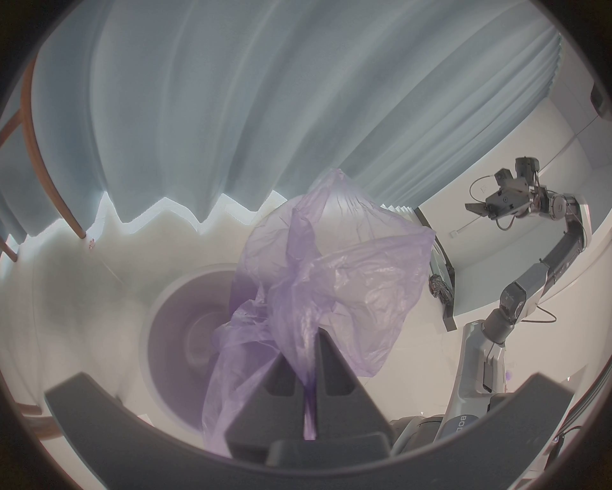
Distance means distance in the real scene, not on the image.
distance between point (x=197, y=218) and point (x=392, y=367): 93 cm.
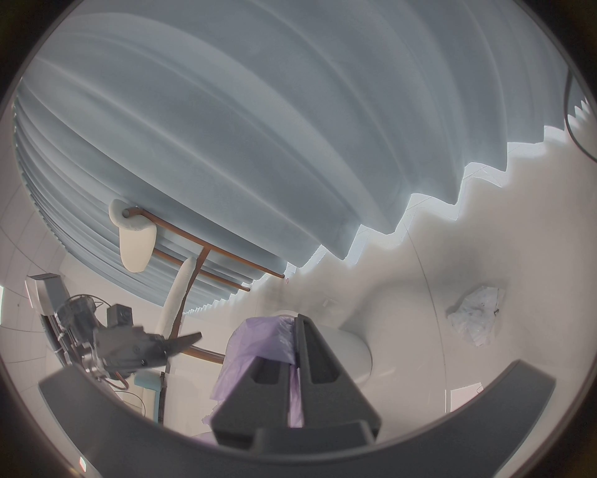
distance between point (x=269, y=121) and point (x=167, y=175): 33 cm.
